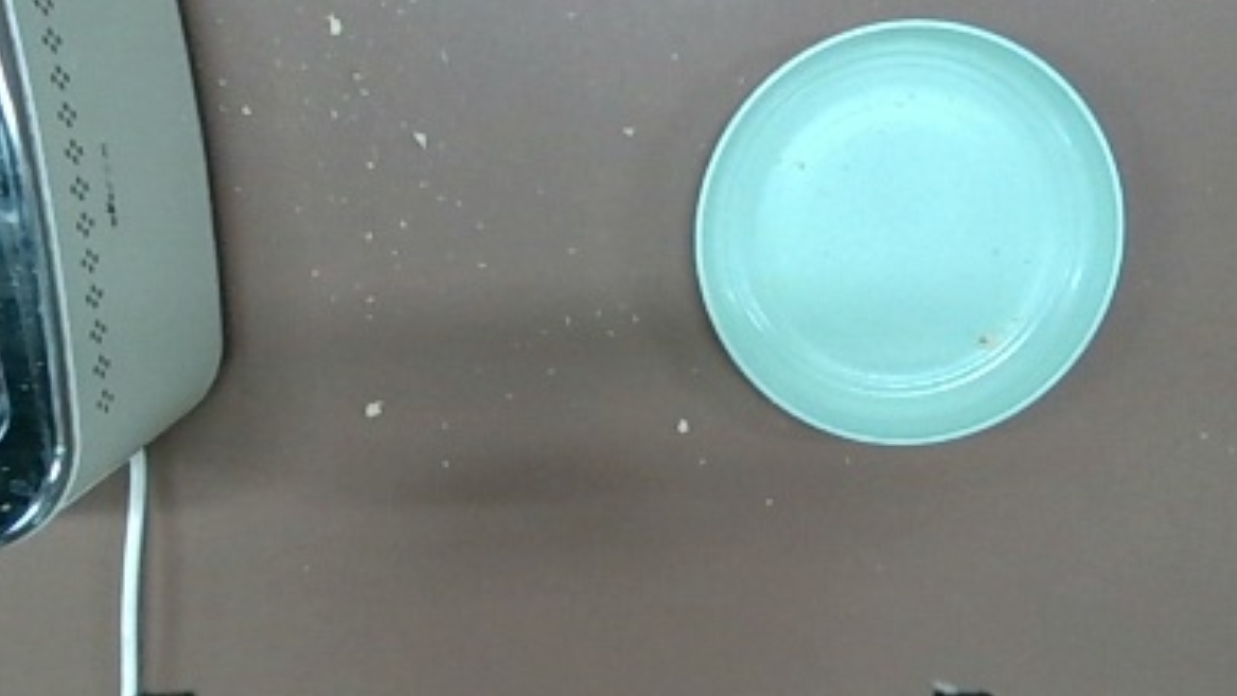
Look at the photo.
Operator: The pale green plate located at <911, 230> would vanish from the frame earliest under a pan in which direction, right or left?
Robot: Left.
Operator: Where would you grab the pale green plate located at <911, 230>, its right or left side, to pull it in toward the middle of the image?
Robot: Left.
